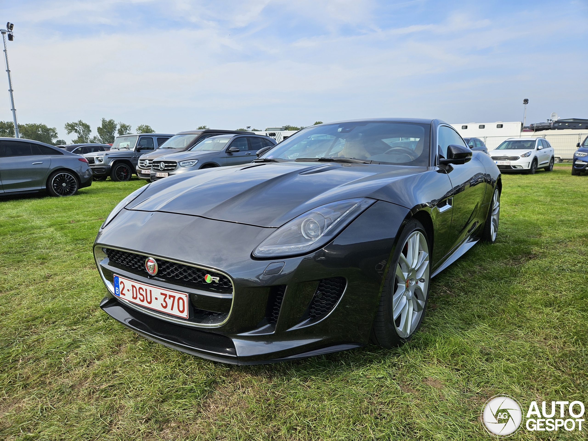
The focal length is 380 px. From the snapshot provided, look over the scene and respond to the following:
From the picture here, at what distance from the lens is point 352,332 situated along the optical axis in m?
1.74

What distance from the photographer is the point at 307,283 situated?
1604mm

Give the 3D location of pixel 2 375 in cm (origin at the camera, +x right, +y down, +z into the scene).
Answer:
(-141, 75, 182)

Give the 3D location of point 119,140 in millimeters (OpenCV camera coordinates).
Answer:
(-6798, -3124, 14688)

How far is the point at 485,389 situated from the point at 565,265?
7.39 feet

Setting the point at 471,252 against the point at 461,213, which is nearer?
the point at 461,213

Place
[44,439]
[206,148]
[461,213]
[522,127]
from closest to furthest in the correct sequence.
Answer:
[44,439] < [461,213] < [206,148] < [522,127]

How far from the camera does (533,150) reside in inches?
579

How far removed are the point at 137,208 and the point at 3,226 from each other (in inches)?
177

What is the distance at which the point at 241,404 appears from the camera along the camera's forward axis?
1.63 meters

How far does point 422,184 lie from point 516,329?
1009mm

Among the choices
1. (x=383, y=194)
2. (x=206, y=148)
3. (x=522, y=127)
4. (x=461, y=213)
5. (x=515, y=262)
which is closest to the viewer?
(x=383, y=194)

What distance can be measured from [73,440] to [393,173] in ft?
6.65

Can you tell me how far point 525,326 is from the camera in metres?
2.25

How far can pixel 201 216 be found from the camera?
189cm

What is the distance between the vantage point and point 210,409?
1.60 m

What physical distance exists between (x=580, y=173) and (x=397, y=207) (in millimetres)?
14984

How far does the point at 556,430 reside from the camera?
1474 millimetres

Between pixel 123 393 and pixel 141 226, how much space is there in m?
0.79

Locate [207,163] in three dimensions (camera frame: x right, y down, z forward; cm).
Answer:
(-205, -135, 896)

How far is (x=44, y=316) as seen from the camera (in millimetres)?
2426

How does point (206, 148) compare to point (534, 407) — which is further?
point (206, 148)

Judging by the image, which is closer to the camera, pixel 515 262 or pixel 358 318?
pixel 358 318
